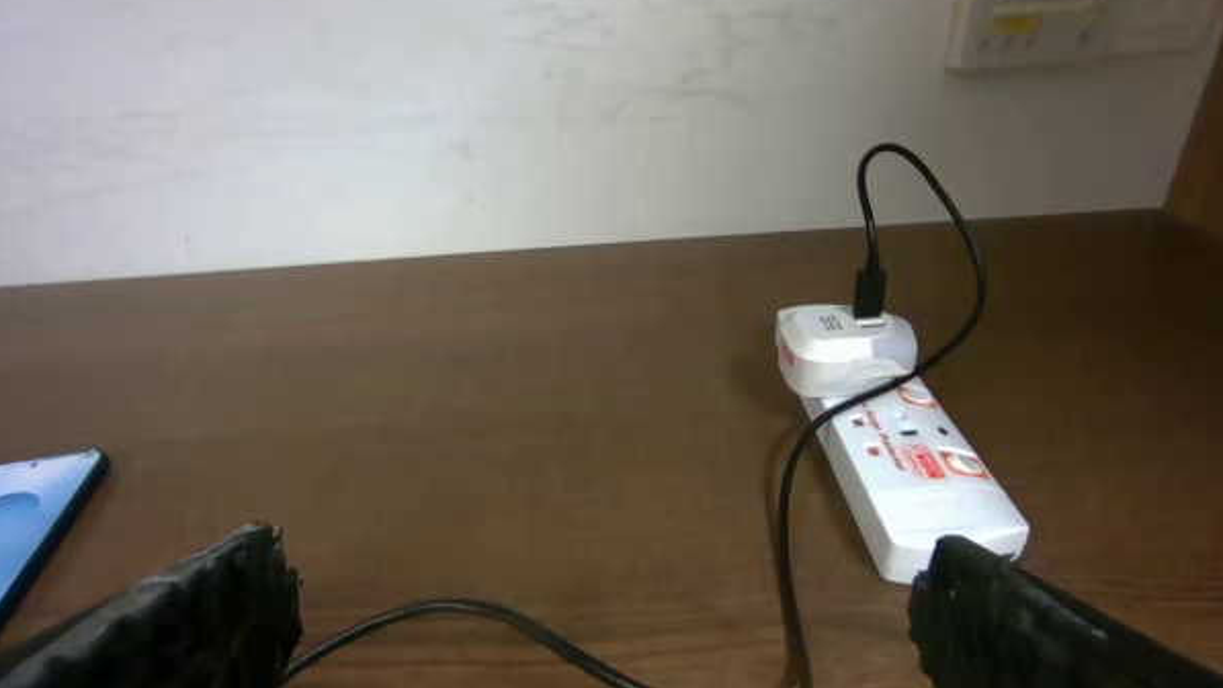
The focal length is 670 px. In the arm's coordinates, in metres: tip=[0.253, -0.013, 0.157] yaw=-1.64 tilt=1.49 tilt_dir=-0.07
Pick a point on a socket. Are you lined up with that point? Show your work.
Socket: pixel (908, 463)
Where the gripper would land if lowered vertically: below the picture
Gap right in the picture ≈ 0.130 m
Gap up in the picture ≈ 0.174 m
Picture right, in the arm's axes = (cos(yaw), sin(yaw)) = (cos(-1.64), sin(-1.64)) = (-0.069, -0.998)
Picture up, in the arm's axes = (-sin(yaw), cos(yaw)) = (0.998, -0.069)
Move = gap right × picture right + gap up × picture up = 0.130 × (-0.069, -0.998) + 0.174 × (0.998, -0.069) = (0.165, -0.142) m
New position = tip + move = (0.253, -0.013) + (0.165, -0.142) = (0.418, -0.155) m
Length of the move = √(0.165² + (-0.142)²) = 0.218 m
Lined up (within 0.02 m)? 0.218 ≥ 0.02, so no
